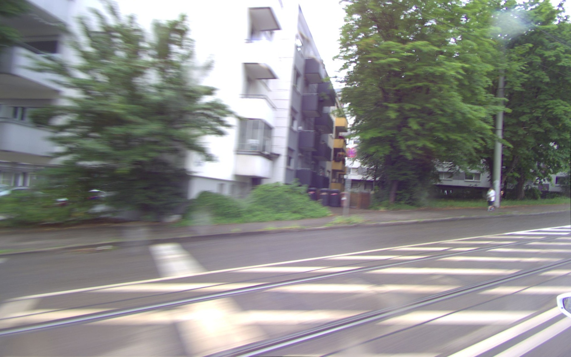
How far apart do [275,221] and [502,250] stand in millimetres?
6805

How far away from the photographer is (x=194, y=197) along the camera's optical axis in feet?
38.0

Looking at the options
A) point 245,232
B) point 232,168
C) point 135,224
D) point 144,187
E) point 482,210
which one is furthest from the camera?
point 482,210

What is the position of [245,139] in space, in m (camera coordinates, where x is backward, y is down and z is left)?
(-16.24, -2.21, 2.35)

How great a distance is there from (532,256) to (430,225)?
4.99 metres

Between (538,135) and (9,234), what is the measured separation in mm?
40267

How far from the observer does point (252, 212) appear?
11682mm

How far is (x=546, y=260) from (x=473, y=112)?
9426 mm

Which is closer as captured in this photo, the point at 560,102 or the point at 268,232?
the point at 268,232

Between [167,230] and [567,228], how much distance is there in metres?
14.4

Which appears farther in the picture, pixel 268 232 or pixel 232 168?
pixel 232 168

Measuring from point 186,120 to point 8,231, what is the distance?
19.2 ft

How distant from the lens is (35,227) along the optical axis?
8.86m

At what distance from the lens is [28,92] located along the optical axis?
13010mm

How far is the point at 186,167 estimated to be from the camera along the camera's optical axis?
10.9 m

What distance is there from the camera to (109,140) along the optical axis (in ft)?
32.7

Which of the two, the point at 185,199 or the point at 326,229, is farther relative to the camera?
the point at 185,199

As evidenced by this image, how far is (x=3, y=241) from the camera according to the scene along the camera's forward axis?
7081 mm

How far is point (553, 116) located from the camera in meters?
21.9

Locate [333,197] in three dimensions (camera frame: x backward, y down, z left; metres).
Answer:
(-17.50, 0.96, -2.73)

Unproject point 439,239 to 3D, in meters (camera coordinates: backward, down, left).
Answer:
(-8.32, 1.61, -4.30)

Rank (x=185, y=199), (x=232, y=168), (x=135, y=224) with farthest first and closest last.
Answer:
(x=232, y=168), (x=185, y=199), (x=135, y=224)

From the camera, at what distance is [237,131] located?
15.1 meters
